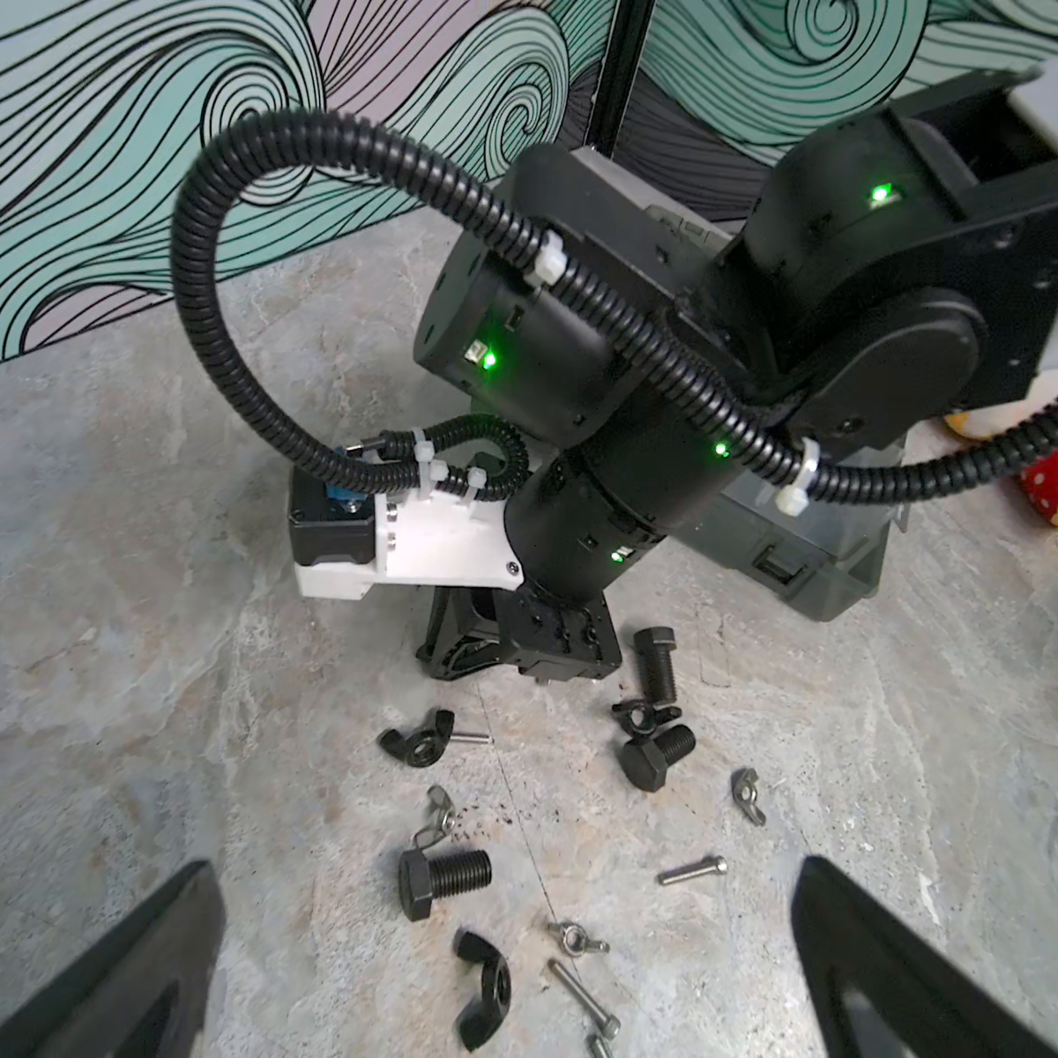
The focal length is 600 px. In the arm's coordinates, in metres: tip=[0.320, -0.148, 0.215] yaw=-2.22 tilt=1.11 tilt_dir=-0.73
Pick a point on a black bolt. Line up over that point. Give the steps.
Black bolt: pixel (428, 879)
Going straight down, the gripper lands at: (439, 957)
Offset right in the image ~ -0.007 m
Offset up in the image ~ 0.026 m
Image right, in the arm's axes = (cos(yaw), sin(yaw)) = (cos(-2.22), sin(-2.22)) = (-0.605, -0.797)
Image up, in the arm's axes = (-sin(yaw), cos(yaw)) = (0.797, -0.605)
Move = offset right * image right + offset up * image up = -0.007 * (-0.605, -0.797) + 0.026 * (0.797, -0.605) = (0.025, -0.010) m
Goal = tip + move = (0.320, -0.148) + (0.025, -0.010) = (0.345, -0.158) m
Length of the move = sqrt(0.025**2 + (-0.010)**2) = 0.027 m
Lined up to begin with (within 0.02 m)? 0.027 >= 0.02, so no
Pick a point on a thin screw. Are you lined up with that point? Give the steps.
Thin screw: pixel (711, 865)
Going straight down, the gripper lands at: (439, 957)
Offset right in the image ~ 0.136 m
Offset up in the image ~ 0.037 m
Image right, in the arm's axes = (cos(yaw), sin(yaw)) = (cos(-2.22), sin(-2.22)) = (-0.605, -0.797)
Image up, in the arm's axes = (-sin(yaw), cos(yaw)) = (0.797, -0.605)
Move = offset right * image right + offset up * image up = 0.136 * (-0.605, -0.797) + 0.037 * (0.797, -0.605) = (-0.053, -0.131) m
Goal = tip + move = (0.320, -0.148) + (-0.053, -0.131) = (0.267, -0.279) m
Length of the move = sqrt((-0.053)**2 + (-0.131)**2) = 0.141 m
Lined up (within 0.02 m)? 0.141 >= 0.02, so no
